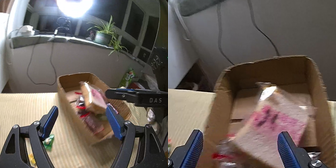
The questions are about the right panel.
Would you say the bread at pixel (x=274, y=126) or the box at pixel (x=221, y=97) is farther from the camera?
box

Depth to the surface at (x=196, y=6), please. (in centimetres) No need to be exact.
52

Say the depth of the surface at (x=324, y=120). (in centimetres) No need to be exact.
19

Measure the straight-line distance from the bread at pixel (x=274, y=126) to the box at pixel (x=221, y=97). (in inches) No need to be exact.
5

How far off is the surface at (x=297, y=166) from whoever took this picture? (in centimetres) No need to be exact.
7

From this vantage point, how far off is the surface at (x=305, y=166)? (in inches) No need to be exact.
3

